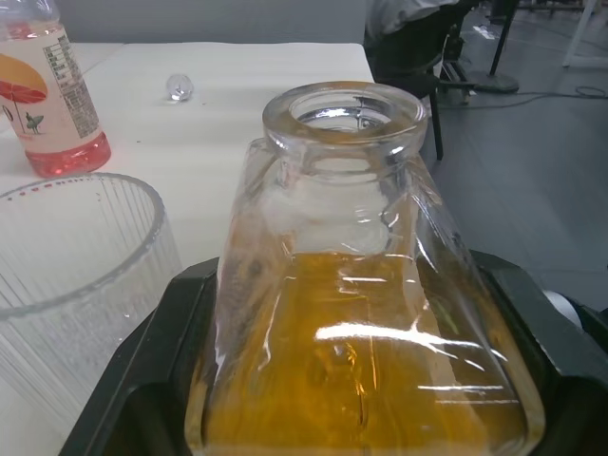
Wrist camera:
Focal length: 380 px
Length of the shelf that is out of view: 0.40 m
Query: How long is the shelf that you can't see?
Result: The shelf is 0.40 m long.
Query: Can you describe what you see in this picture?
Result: A dark gripper is holding an open glass decanter of amber liquid near a white table with a clear ridged cup, a bottle of pink drink and a small clear glass ball-shaped object on it.
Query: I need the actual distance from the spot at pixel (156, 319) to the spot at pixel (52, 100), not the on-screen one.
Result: ~29.3 centimeters
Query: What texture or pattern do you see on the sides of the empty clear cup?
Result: The empty clear cup has thin vertical ridges running down its sides.
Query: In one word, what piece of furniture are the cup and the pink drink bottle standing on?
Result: Table
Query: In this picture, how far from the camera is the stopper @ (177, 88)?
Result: ~44.1 centimeters
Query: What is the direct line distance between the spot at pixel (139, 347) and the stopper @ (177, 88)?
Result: ~44.0 centimeters
